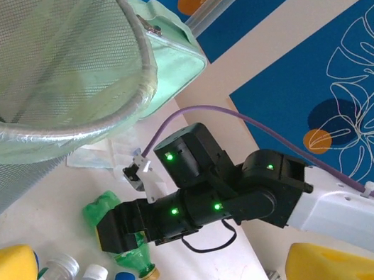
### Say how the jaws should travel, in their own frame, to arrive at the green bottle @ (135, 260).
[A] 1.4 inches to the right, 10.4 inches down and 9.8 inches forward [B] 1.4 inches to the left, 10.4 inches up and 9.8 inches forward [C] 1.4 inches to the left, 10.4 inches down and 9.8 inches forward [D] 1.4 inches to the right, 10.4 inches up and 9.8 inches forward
C

